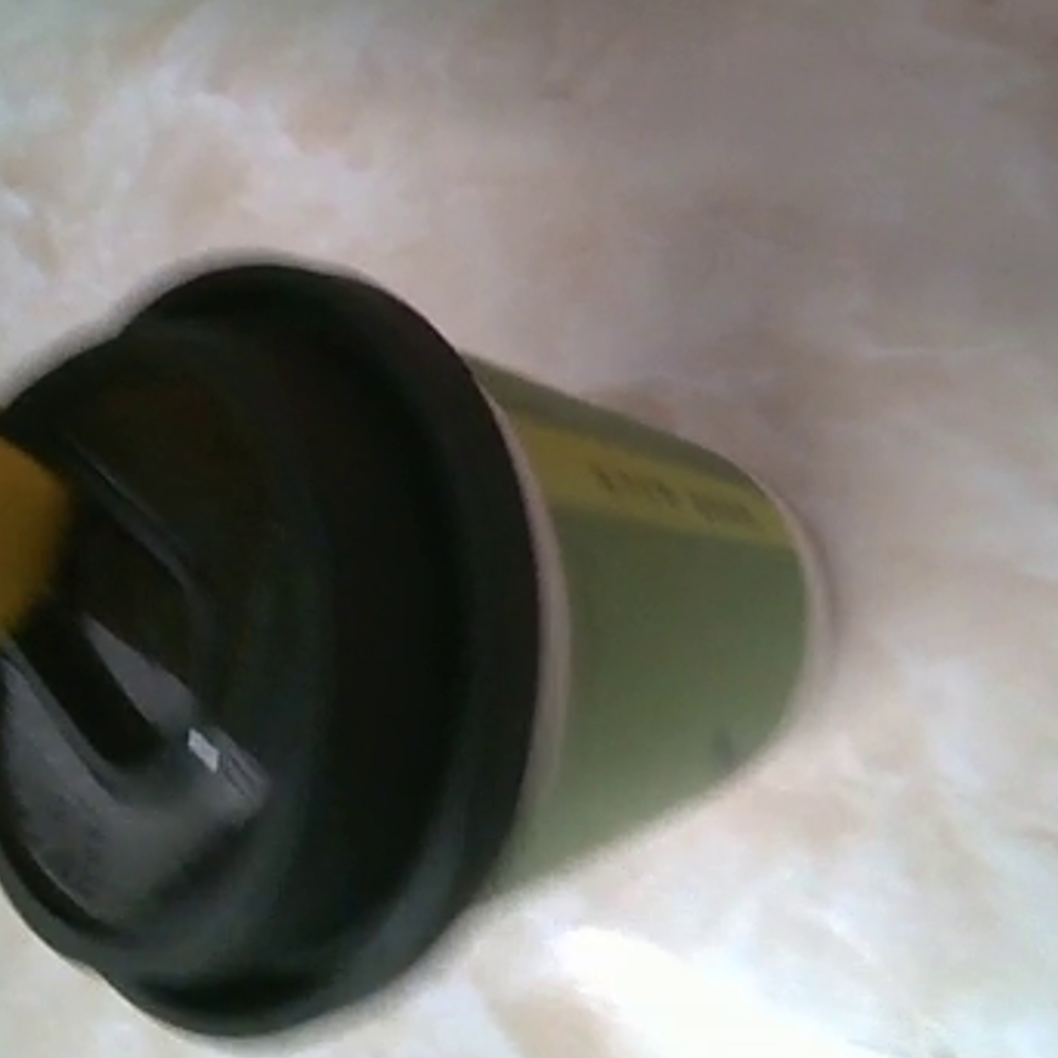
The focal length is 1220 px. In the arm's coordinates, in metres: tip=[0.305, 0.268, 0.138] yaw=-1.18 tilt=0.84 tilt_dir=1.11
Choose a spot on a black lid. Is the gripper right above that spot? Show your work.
Black lid: pixel (242, 750)
Spot straight below the gripper: (995, 746)
Gap right in the picture ~ -0.041 m
Gap up in the picture ~ 0.008 m
Picture right, in the arm's axes = (cos(yaw), sin(yaw)) = (cos(-1.18), sin(-1.18)) = (0.381, -0.925)
Picture up, in the arm's axes = (-sin(yaw), cos(yaw)) = (0.925, 0.381)
Move = gap right * picture right + gap up * picture up = -0.041 * (0.381, -0.925) + 0.008 * (0.925, 0.381) = (-0.008, 0.041) m
Target = tip + move = (0.305, 0.268) + (-0.008, 0.041) = (0.297, 0.309) m
Length of the move = sqrt((-0.008)**2 + 0.041**2) = 0.042 m
Lined up (within 0.02 m)? 0.042 >= 0.02, so no
